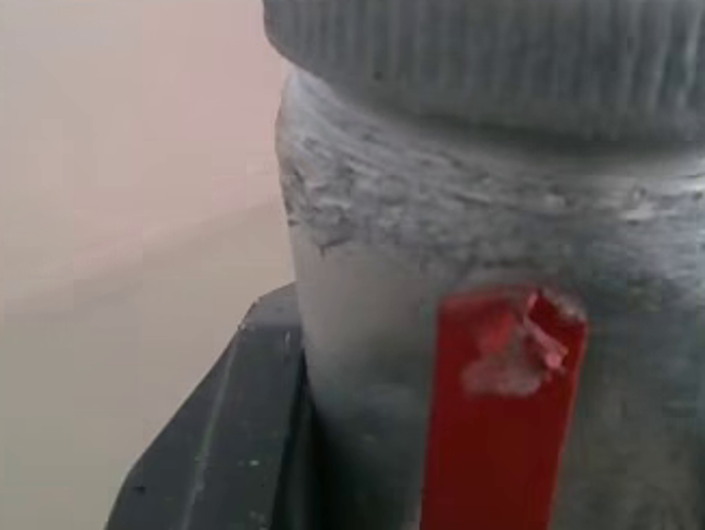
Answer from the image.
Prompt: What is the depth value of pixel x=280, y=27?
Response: Looks like 6.1cm.

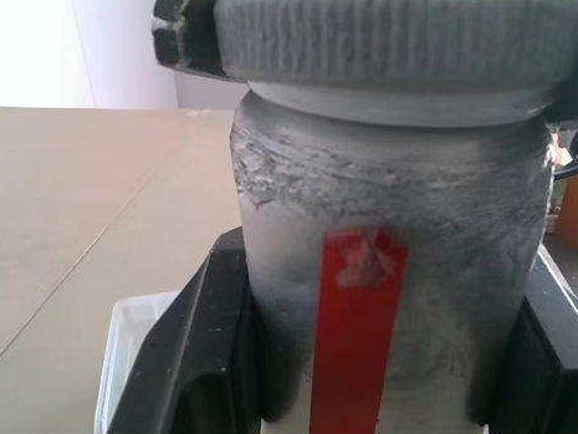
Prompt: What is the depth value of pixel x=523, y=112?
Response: Looks like 5.3cm.

